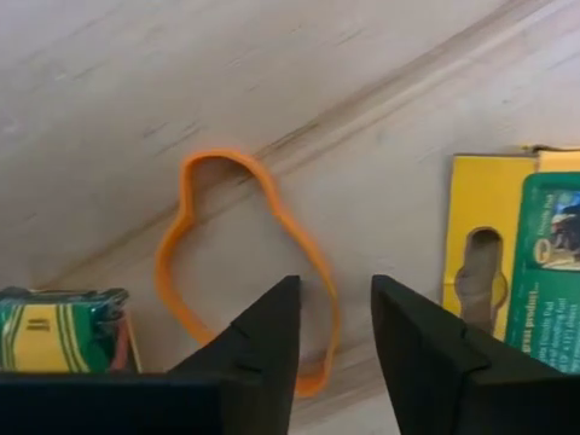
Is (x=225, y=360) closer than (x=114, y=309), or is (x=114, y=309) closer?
(x=225, y=360)

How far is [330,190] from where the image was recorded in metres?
0.099

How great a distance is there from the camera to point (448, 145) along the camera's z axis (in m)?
0.097

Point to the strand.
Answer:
[334,325]

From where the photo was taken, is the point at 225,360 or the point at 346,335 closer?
the point at 225,360

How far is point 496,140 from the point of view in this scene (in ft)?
0.316

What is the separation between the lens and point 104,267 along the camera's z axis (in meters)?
0.104

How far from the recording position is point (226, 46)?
92mm

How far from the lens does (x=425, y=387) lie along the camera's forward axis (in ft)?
0.233

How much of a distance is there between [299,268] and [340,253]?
12 millimetres

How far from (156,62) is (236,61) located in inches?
0.73

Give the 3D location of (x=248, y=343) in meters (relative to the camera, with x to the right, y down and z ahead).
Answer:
(-0.007, 0.022, 0.067)

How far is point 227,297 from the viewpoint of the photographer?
10.6cm

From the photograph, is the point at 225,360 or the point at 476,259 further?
the point at 476,259

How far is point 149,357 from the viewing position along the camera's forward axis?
0.362ft

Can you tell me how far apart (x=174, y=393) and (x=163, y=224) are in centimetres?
7.1

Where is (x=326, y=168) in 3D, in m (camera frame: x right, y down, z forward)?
(0.009, -0.012, 0.098)

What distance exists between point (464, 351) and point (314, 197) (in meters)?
0.051

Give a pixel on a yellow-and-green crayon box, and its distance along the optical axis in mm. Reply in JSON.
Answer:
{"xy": [564, 278], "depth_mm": 95}
